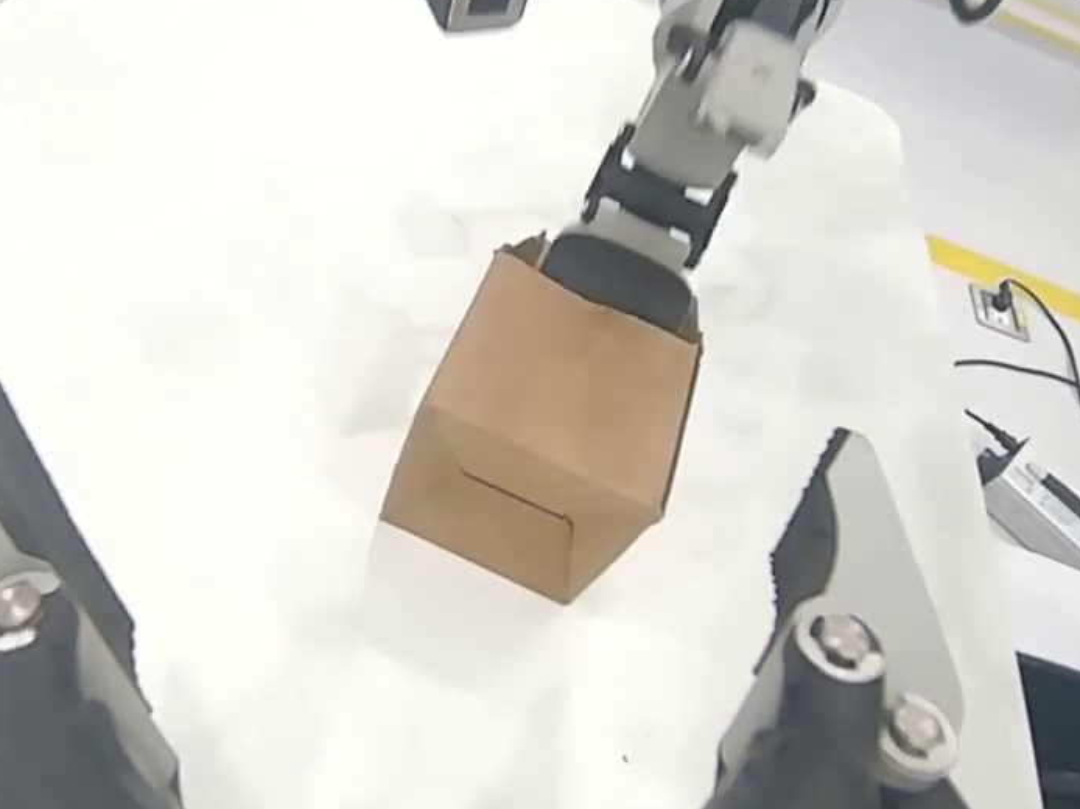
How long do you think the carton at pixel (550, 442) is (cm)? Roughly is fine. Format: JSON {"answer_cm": 14}
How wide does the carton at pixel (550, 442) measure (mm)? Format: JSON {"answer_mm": 81}
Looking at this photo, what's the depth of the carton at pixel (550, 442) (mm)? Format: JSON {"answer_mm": 231}
